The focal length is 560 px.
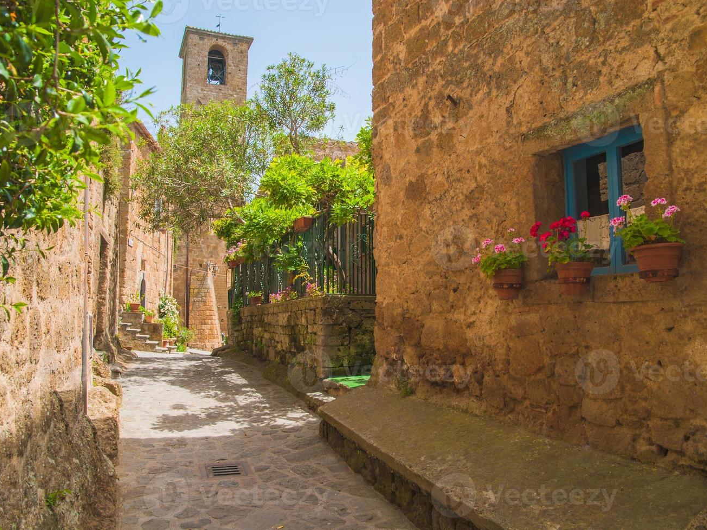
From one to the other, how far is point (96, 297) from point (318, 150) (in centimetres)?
924

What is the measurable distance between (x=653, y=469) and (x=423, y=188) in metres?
2.70

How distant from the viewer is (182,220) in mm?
13778

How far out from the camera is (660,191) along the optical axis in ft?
9.13

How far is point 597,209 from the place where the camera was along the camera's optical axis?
6.50 meters

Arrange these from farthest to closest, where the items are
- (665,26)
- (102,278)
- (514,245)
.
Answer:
(102,278) > (514,245) > (665,26)

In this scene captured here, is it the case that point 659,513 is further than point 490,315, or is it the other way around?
point 490,315

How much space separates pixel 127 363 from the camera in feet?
36.2

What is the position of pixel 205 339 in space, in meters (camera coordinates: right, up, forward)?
(-5.78, -2.93, 21.90)

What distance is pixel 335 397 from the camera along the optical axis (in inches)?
257

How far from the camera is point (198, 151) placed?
14.0 metres

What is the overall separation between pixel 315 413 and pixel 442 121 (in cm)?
378

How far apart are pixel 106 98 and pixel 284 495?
139 inches

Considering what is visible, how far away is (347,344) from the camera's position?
7.52 meters

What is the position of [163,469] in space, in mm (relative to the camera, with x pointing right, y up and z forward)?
(-1562, -1679, 4584)

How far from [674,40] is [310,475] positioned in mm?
3800

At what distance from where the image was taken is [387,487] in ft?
13.0

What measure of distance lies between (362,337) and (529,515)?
5084 millimetres

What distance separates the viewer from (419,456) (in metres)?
3.54

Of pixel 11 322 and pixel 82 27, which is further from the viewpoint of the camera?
pixel 11 322

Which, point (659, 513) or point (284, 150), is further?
point (284, 150)

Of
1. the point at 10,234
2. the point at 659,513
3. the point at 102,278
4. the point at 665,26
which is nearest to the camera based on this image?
the point at 10,234

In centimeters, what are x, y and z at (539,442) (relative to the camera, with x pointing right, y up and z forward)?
(108, -103, 328)
